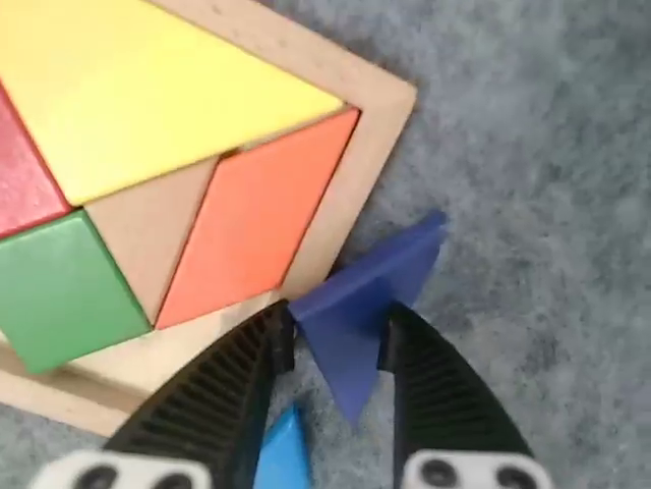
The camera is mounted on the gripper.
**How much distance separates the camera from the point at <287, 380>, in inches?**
5.4 in, roughly.

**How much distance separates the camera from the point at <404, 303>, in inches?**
4.9 in, roughly.

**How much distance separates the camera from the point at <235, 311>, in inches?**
5.0 in, roughly.

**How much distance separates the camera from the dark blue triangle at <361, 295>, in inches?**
4.5 in, roughly.

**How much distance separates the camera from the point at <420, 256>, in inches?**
4.7 in, roughly.

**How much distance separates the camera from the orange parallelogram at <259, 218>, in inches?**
4.4 in, roughly.

